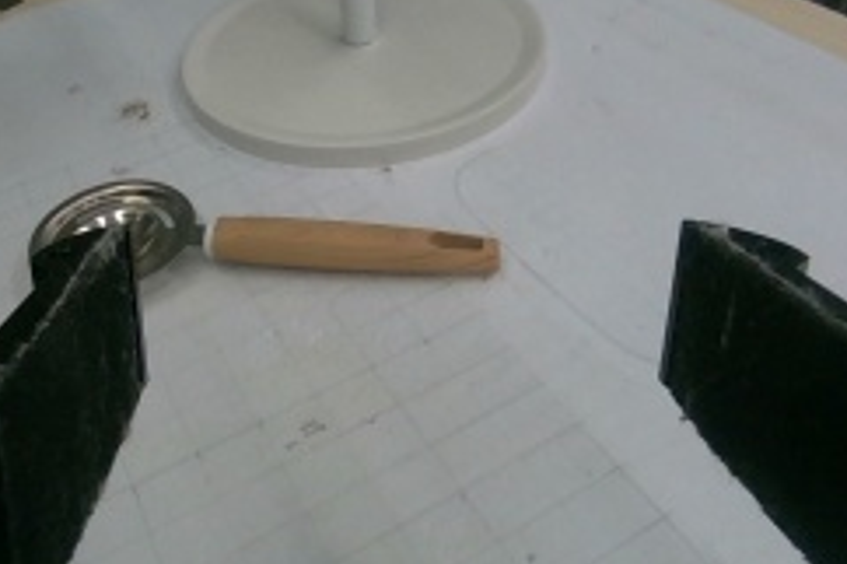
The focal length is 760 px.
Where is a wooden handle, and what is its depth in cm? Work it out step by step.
Location: (285, 243)
Edges: (207, 238), (497, 255)
Size in the image = √((497 − 207)² + (255 − 238)²) = 290 px
True size ≈ 11.9 cm
Depth = focal length × true size ÷ size in the image = 760 × 11.9 ÷ 290 = 31.2 cm
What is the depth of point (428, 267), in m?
0.309
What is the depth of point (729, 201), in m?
0.329
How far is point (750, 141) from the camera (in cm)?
35.6
